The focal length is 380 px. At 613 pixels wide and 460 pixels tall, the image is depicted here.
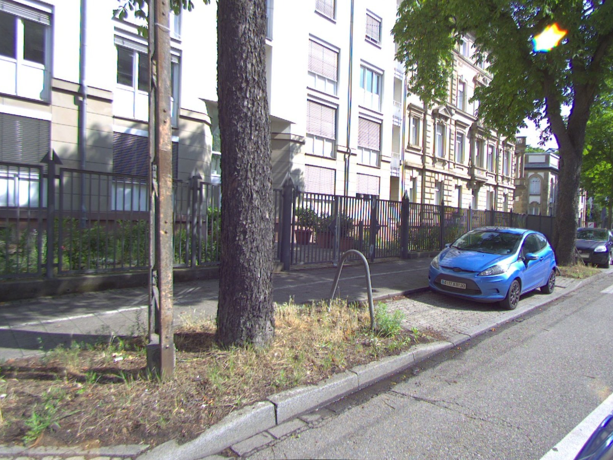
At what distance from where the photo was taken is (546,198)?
4387 cm

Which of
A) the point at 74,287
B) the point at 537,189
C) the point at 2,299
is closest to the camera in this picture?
the point at 2,299

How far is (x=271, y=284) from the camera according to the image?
7676 mm

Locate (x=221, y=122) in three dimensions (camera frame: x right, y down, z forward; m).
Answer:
(-0.83, -1.02, 3.77)

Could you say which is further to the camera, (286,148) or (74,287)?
(286,148)

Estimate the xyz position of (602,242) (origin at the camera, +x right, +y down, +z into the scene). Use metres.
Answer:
(11.23, 0.46, 14.13)

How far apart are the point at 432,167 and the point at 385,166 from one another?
486cm

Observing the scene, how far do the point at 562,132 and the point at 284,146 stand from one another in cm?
1049

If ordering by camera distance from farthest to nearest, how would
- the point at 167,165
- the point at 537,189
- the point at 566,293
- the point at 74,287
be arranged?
the point at 537,189 > the point at 566,293 > the point at 74,287 > the point at 167,165

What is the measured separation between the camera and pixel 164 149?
308 centimetres

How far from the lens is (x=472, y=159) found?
29.5m

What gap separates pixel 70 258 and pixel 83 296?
38.0 inches

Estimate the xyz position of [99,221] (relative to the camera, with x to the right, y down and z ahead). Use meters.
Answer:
(-6.44, -0.25, 12.01)

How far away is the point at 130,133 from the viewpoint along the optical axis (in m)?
12.6

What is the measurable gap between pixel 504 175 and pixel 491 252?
3034 centimetres

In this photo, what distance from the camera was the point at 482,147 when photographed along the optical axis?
30689mm

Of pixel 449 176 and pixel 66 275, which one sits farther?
pixel 449 176

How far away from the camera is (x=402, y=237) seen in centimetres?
1315

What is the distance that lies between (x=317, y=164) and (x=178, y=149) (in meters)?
15.5

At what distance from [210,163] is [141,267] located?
849 centimetres

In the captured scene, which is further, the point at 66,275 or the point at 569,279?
the point at 569,279

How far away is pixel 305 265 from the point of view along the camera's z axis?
10393 mm

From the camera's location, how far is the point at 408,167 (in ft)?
77.5
